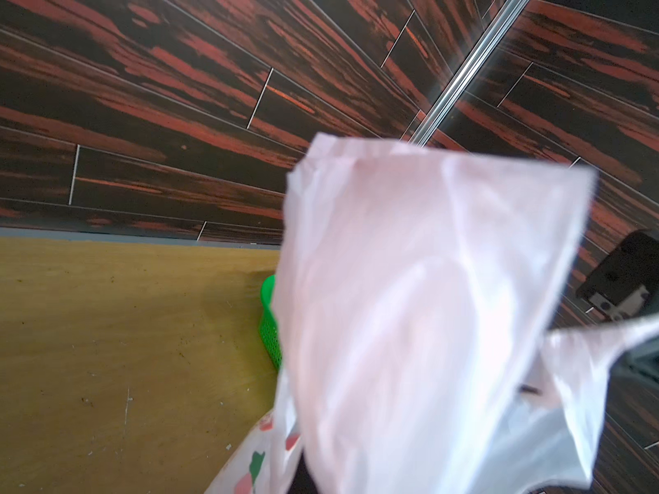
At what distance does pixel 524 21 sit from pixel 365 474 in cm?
96.5

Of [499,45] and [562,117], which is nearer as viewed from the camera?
[562,117]

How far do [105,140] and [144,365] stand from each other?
322 millimetres

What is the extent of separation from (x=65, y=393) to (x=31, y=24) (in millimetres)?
398

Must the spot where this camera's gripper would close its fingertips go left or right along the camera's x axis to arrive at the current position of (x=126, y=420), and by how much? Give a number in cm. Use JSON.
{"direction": "left", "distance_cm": 25.3}

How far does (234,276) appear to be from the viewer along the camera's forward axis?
0.622 metres

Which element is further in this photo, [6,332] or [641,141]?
[641,141]

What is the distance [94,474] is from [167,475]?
0.072 metres

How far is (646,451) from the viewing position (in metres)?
0.510

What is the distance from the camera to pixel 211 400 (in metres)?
0.414

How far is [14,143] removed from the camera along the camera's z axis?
1.262 ft

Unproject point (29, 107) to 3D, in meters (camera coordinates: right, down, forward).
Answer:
(-0.384, -0.167, 0.369)

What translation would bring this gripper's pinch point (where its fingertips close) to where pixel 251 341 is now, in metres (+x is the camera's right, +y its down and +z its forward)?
(-0.147, 0.115, 0.434)

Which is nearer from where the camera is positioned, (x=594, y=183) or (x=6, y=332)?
(x=6, y=332)

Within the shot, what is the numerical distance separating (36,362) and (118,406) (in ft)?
0.346

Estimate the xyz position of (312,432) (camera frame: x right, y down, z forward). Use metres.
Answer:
(-0.004, 0.044, 0.070)

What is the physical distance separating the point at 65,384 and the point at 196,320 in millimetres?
180

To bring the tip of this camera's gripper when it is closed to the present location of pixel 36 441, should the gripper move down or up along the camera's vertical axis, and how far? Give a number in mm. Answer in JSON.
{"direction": "down", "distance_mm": 138}

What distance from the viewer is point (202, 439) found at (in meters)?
0.372

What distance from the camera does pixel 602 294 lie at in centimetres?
20.0

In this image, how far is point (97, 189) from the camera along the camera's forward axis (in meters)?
0.476

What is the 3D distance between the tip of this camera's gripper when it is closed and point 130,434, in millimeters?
380

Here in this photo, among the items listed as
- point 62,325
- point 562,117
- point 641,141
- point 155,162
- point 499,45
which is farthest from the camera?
point 499,45

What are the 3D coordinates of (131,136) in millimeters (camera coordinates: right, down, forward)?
(-311, -163, 446)

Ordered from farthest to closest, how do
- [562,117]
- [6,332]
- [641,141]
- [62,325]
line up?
[562,117] → [641,141] → [62,325] → [6,332]

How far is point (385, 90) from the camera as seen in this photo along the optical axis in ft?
2.137

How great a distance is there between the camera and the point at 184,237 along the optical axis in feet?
2.091
